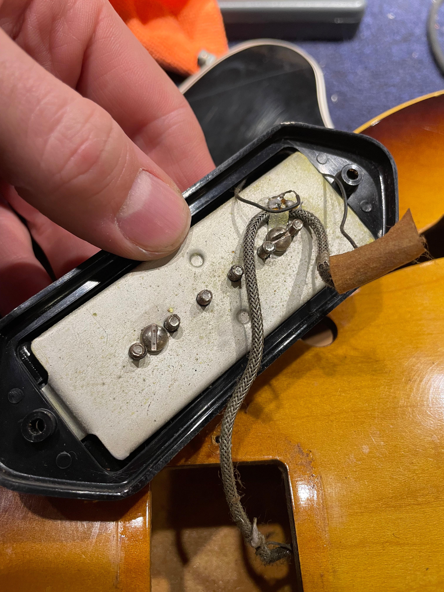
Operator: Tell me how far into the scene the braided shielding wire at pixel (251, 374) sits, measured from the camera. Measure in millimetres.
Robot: Around 125 millimetres
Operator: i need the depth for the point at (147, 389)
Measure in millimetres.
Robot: Around 127 millimetres
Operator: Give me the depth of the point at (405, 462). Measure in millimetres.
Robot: Around 139 millimetres
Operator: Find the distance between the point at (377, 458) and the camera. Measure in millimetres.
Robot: Around 139 millimetres
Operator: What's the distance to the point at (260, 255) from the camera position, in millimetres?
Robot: Around 138 millimetres
